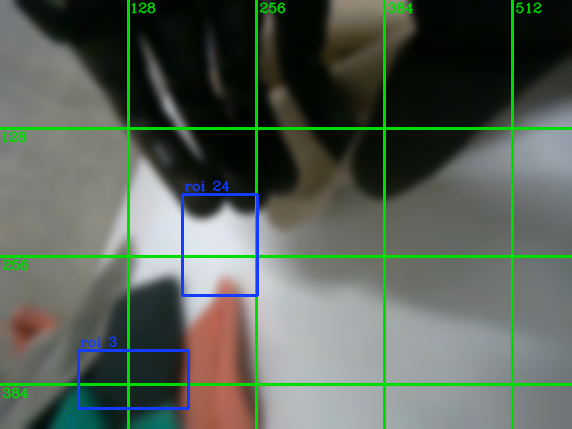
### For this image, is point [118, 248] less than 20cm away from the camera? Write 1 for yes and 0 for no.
0

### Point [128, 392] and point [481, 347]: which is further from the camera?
Point [128, 392].

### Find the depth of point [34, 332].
45.2cm.

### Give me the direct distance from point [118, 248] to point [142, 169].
13.8cm.

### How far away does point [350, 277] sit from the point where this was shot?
16.7cm.

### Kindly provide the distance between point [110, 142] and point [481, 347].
53.2cm.

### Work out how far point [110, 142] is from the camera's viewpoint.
51.1cm.

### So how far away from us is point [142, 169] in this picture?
51.9cm.

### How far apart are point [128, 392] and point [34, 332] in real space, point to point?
35.1cm.

